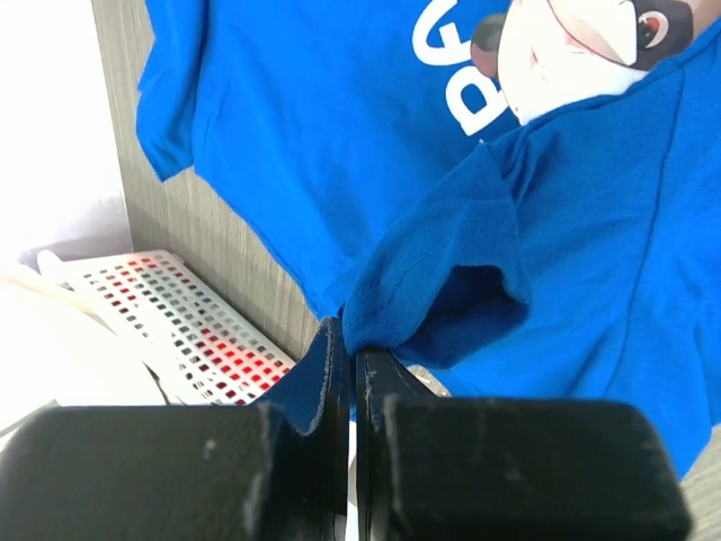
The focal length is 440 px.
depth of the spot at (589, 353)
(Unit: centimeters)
18.6

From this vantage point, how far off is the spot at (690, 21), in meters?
0.148

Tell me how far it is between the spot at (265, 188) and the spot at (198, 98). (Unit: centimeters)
7.5

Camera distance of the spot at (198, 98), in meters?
0.303

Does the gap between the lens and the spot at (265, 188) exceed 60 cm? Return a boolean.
false

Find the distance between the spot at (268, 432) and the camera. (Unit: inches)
1.3

